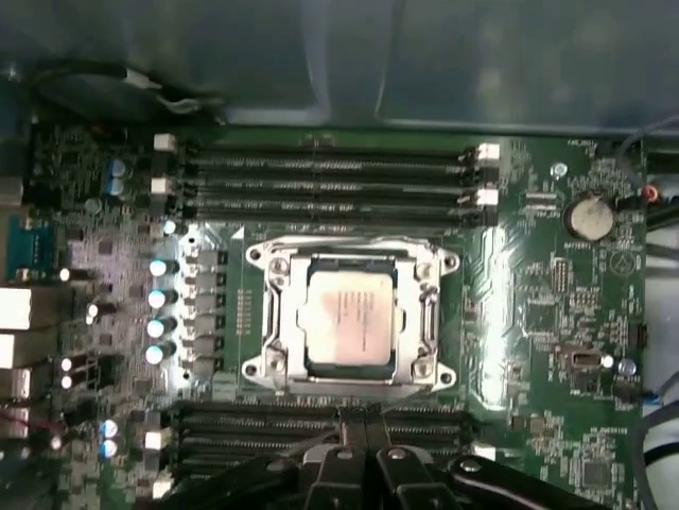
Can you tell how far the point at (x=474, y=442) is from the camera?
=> Its depth is about 188 mm.
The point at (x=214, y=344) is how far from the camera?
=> 199 mm from the camera.
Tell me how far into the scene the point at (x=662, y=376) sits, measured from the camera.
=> I'd estimate 215 mm.
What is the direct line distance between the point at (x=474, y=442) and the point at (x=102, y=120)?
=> About 228 mm, straight-line.
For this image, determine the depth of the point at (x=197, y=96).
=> Looks like 182 mm.
